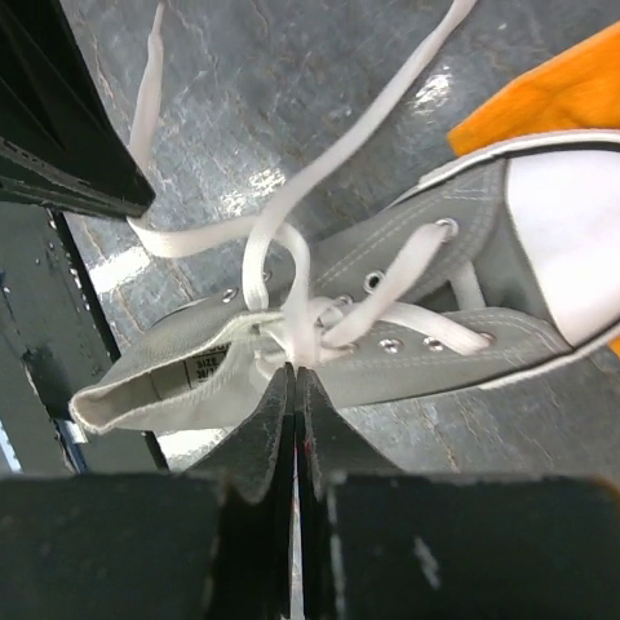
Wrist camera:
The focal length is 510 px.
**Would lifting the shoe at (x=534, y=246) straight up in the picture leave it on the right side of the image?
(1) yes (2) no**
(1) yes

**If the hand sits mid-frame, which side of it, left or right, has more room to spare because of the shoe?
(1) right (2) left**
(2) left

